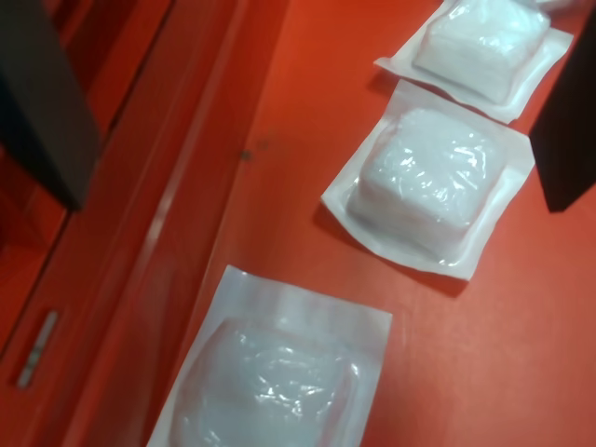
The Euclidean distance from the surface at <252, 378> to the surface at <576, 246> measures 5.9 inches.
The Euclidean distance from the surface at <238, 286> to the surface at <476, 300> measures 3.7 inches.
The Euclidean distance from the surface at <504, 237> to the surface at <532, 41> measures 3.9 inches.
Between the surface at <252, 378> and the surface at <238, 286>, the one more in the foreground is the surface at <252, 378>.
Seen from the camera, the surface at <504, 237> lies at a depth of 9.6 inches.
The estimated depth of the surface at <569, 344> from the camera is 8.6 inches.
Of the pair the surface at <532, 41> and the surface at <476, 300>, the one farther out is the surface at <532, 41>.
